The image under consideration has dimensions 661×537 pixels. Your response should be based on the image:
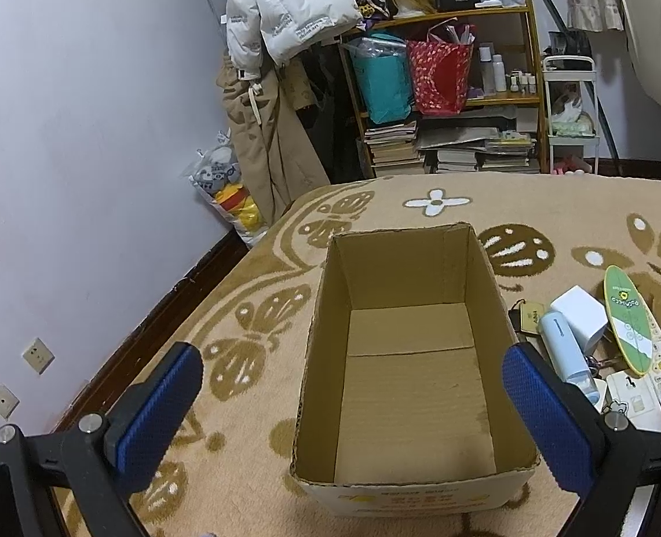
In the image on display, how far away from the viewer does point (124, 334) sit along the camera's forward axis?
112.7cm

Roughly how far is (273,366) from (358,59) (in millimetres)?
1076

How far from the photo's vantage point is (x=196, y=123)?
131.0cm

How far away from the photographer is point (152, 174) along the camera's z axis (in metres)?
1.174

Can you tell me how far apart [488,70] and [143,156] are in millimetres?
1291

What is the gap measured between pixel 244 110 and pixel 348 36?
45.5cm

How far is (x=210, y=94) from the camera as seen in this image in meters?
1.343

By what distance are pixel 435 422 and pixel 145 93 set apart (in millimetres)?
1362

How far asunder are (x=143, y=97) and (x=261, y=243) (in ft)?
2.971

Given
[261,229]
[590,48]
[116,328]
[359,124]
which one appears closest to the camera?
[590,48]

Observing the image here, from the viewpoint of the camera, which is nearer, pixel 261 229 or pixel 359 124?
pixel 359 124

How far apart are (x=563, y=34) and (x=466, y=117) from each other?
1.640 feet

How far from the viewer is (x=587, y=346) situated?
290mm

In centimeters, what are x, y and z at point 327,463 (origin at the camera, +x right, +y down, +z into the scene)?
(-0.5, 15.9, 26.0)

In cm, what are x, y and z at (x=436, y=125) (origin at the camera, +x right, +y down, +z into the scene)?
(40.2, -54.2, 124.7)

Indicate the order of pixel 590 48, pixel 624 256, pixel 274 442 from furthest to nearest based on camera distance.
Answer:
pixel 590 48 > pixel 624 256 > pixel 274 442

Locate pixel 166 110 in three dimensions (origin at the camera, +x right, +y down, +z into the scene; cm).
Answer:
(-64.5, -59.2, 118.2)

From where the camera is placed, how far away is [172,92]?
1187 millimetres

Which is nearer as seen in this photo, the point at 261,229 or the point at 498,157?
the point at 498,157

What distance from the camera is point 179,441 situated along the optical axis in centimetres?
35.1

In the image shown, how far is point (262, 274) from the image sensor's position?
0.584 meters

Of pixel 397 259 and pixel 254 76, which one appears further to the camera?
pixel 254 76

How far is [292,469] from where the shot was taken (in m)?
0.188
